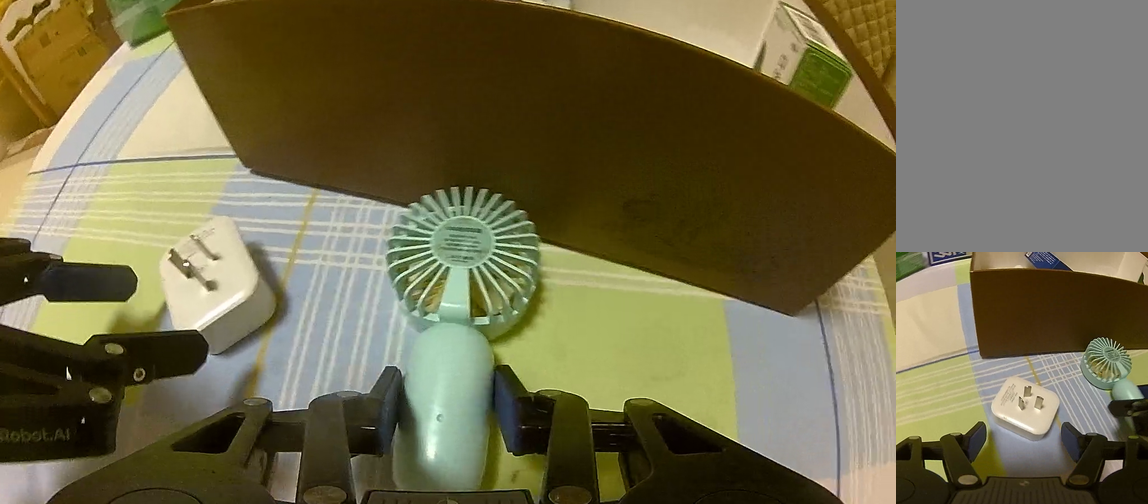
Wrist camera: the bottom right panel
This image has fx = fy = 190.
Q: Would you say the blue carton at pixel (1046, 257) or the brown cardboard box at pixel (1074, 320) is farther from the camera?
A: blue carton
Q: Quick check: width of the white plug adapter at pixel (1025, 411)? Use cm. Just the number.
A: 5.9
Q: Checking: how far is the white plug adapter at pixel (1025, 411) from my camera right now? Use cm. Just the number.
A: 17.4
